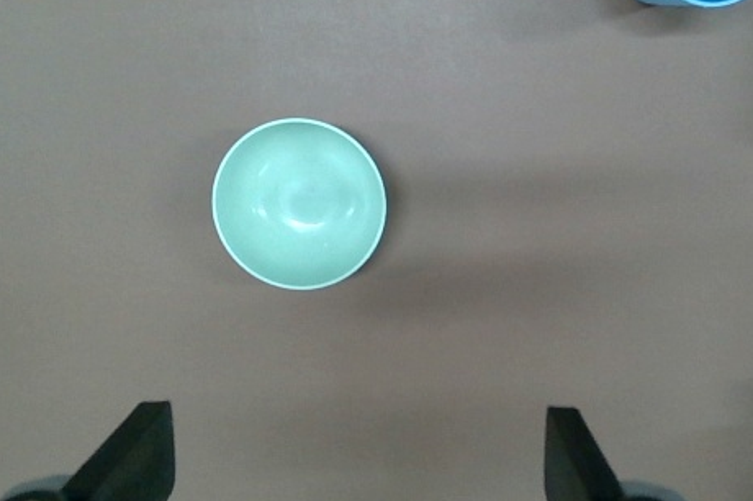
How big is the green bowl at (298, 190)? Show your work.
True size ≈ 13.4 cm
Edges: (213, 203), (385, 203)
Apparent size = 385 - 213 = 172 px
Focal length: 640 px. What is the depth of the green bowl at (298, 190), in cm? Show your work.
Depth = focal length × true size / apparent size = 640 × 13.4 / 172 = 49.9 cm
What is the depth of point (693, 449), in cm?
56.9
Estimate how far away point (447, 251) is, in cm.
54.5
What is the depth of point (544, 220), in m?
0.54
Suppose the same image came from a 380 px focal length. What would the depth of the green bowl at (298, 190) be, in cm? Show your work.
Depth = focal length × true size / apparent size = 380 × 13.4 / 172 = 29.6 cm
